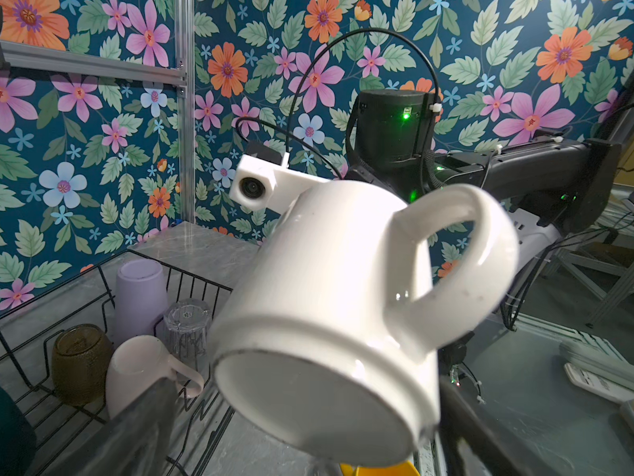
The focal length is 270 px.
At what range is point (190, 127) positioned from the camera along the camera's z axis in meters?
0.79

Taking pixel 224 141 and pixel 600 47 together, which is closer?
pixel 600 47

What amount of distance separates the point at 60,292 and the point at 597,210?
923mm

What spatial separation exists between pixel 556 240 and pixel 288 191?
415mm

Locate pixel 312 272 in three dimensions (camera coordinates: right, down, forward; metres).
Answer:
(-0.002, 0.010, 0.084)

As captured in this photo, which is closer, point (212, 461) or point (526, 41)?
point (212, 461)

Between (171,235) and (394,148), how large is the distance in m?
0.74

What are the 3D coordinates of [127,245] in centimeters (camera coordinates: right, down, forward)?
(-51.9, 2.0, 70.3)

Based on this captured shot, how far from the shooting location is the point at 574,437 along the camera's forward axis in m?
0.49

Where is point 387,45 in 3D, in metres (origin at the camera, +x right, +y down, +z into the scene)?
(0.160, -0.411, 0.616)

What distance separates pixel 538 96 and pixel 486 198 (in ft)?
2.33

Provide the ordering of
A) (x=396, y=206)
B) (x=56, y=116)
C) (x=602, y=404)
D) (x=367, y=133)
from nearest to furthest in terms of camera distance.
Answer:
(x=396, y=206)
(x=367, y=133)
(x=56, y=116)
(x=602, y=404)

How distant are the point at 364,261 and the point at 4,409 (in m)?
0.40

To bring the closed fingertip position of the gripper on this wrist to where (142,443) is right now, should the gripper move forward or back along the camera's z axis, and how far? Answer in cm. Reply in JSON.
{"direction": "back", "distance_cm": 2.0}

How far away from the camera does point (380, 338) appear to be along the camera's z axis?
0.07 meters

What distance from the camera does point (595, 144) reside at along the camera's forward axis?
342 millimetres

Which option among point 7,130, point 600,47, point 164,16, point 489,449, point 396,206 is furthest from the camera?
point 164,16

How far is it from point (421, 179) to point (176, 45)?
766 mm

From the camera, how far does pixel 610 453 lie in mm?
485

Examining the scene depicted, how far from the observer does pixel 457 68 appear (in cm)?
60.2

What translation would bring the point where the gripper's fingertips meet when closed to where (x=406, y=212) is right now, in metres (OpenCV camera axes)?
(0.040, -0.061, 0.013)

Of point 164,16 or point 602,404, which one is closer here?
point 602,404

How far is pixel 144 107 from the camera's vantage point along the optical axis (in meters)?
0.65

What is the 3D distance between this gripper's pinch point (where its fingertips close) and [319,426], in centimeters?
1.0

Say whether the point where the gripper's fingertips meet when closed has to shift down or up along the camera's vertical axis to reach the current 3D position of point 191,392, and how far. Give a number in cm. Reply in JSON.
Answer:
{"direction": "down", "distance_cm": 15.1}

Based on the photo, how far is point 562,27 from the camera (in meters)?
0.54

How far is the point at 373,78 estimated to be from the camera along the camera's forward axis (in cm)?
64.7
